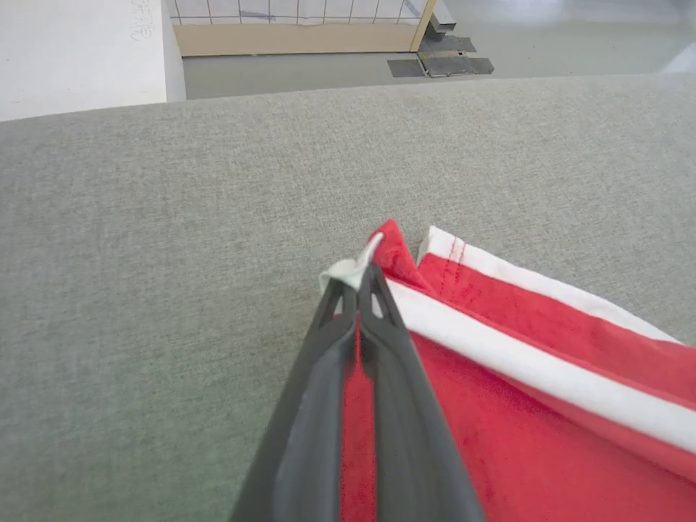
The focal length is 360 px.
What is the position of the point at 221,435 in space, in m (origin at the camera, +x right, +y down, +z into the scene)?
(-0.041, 0.057, 0.116)

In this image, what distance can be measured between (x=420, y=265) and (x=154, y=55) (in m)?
0.480

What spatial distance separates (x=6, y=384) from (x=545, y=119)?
28.4 cm

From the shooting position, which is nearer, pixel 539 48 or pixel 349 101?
pixel 349 101

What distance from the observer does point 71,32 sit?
427mm

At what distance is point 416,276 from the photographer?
13.3 cm

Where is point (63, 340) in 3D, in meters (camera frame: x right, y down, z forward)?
(-0.098, 0.027, 0.119)

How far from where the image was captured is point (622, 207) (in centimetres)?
19.0

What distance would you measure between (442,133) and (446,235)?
0.232 ft

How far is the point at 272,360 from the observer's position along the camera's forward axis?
0.128 m

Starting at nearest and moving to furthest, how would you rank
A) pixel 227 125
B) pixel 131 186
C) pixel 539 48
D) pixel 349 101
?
pixel 131 186
pixel 227 125
pixel 349 101
pixel 539 48

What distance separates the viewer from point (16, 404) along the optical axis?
0.358 feet

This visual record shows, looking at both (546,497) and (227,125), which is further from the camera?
(227,125)

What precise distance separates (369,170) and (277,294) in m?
0.077

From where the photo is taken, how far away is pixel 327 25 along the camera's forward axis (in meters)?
0.621

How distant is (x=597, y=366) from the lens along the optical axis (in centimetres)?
14.3

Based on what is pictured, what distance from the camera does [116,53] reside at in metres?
0.426

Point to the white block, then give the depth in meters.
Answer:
(72,58), 0.414 meters
